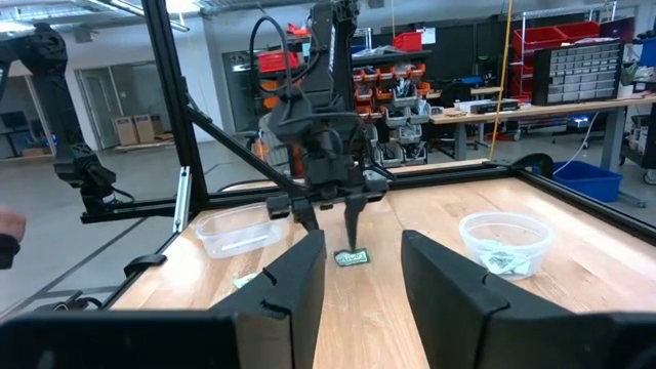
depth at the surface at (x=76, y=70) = 4597 millimetres
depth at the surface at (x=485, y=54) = 3649 millimetres
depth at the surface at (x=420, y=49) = 2103 millimetres
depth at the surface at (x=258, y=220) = 653 millimetres
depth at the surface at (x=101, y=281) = 2260 millimetres
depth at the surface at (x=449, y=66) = 3661 millimetres
